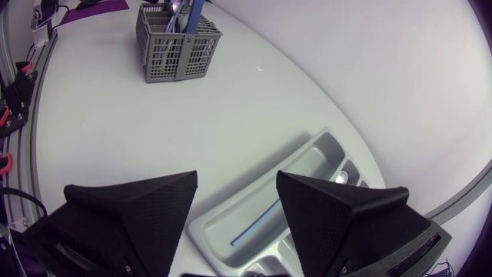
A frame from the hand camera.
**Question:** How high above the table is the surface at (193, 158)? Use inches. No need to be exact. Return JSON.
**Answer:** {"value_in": 0}

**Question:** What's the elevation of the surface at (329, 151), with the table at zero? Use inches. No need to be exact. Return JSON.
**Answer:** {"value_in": 1}

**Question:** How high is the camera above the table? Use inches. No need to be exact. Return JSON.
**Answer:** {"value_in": 10}

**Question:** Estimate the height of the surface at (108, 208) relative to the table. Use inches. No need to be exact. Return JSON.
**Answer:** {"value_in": 8}

